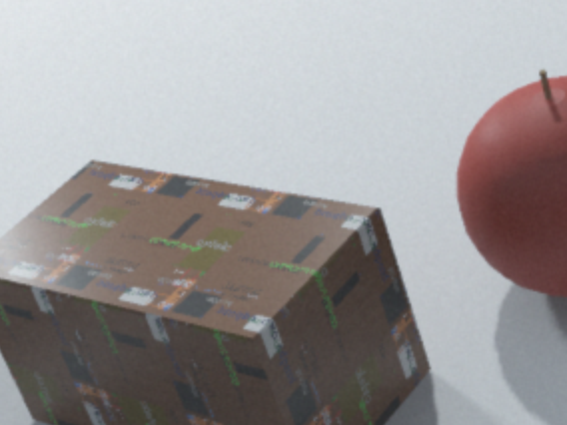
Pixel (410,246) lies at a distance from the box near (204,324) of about 14.6 cm.
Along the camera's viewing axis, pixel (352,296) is 53.1 cm out.
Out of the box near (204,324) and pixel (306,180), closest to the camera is the box near (204,324).
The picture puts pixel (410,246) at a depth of 63.6 cm.
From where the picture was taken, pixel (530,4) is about 76.8 cm away.
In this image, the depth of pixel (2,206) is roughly 75.3 cm.
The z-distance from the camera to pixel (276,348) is 50.5 cm.
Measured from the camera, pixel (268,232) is 54.2 cm away.
